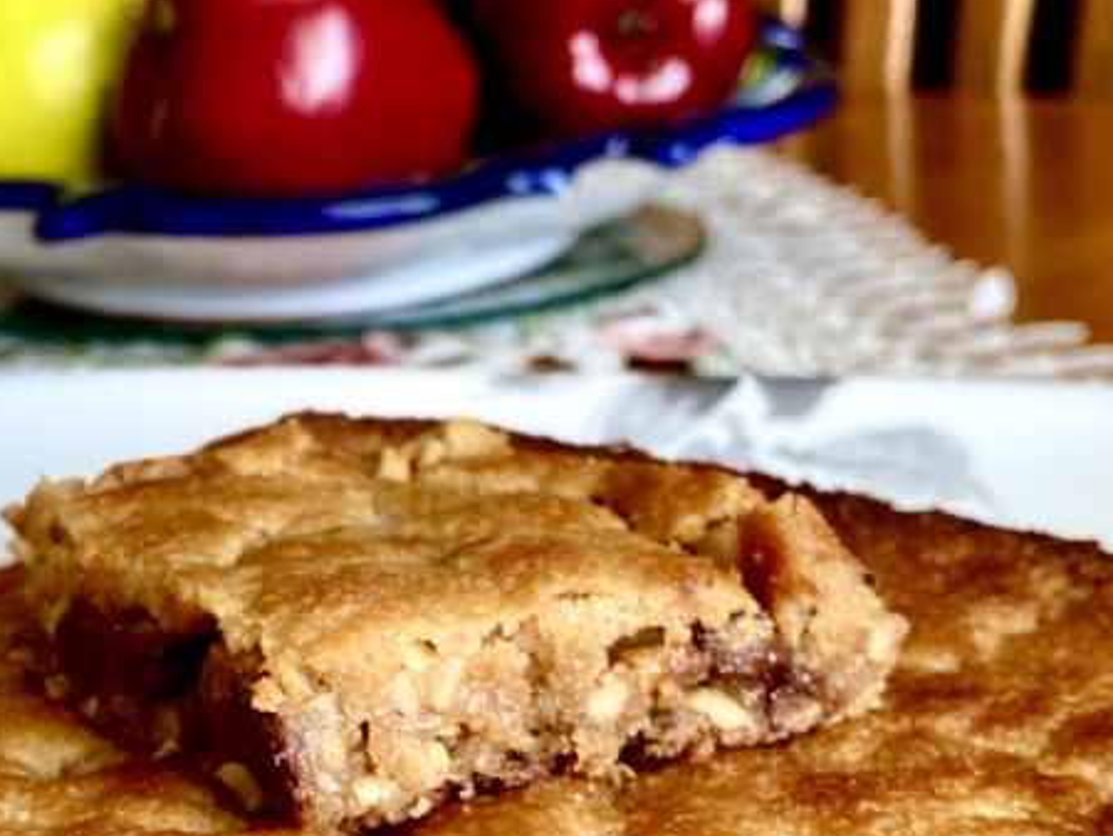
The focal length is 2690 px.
**Question:** how far is it the red apple located at (290, 72) to the yellow green apple located at (8, 63)
[cm]
**Answer:** About 6.9 cm apart.

